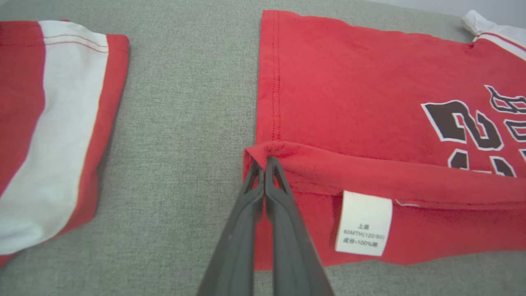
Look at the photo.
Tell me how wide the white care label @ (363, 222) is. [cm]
2.5cm

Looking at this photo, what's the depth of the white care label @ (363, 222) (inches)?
3.9in

